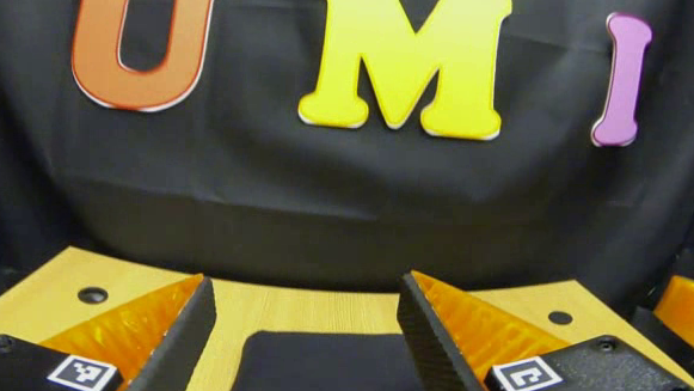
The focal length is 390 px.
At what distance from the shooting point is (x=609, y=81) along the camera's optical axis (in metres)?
0.598

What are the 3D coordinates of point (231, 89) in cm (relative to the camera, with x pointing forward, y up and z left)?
(56.6, 19.0, 18.5)

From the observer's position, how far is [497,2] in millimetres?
541

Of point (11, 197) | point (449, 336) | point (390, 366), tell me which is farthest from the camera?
point (11, 197)

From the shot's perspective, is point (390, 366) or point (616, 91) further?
point (616, 91)

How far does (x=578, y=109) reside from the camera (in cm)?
61.1

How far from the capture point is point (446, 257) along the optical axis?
0.699 meters

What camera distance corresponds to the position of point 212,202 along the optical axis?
2.038ft

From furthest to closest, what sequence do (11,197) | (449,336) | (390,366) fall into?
(11,197), (390,366), (449,336)

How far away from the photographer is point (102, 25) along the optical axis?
20.14 inches

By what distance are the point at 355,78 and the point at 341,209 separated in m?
0.247

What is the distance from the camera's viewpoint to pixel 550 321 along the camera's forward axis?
24.69 inches

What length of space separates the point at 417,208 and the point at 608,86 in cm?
47.4

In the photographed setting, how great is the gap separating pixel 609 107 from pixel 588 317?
1.552 feet

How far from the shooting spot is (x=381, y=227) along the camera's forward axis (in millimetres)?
663

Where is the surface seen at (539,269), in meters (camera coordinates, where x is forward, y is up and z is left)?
(0.745, -0.197, -0.414)

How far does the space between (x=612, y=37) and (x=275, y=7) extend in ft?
2.162

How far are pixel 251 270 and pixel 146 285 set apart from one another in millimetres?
199

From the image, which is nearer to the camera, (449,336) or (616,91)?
(449,336)

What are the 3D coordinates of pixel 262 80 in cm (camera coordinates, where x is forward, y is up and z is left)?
(56.6, 20.4, 13.4)

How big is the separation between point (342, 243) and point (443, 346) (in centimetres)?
57.9

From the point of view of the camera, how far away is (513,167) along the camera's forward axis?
63.3 centimetres
